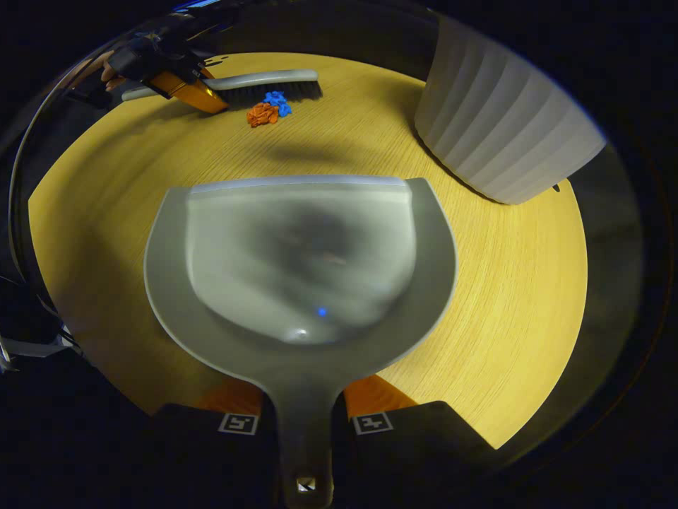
[request] Is the separation between the dustpan at pixel (301, 268) and the camera under 3 in?
[reply] Nope.
[request] What distance is pixel (210, 295) from the camera at?
[reply] 5.2 in.
[request] Pixel (343, 427) is how far from the camera?
[reply] 2.5 in.
[request] What's the length of the vector from the dustpan at pixel (301, 268) to pixel (210, 295)?
[reply] 2.6 in.
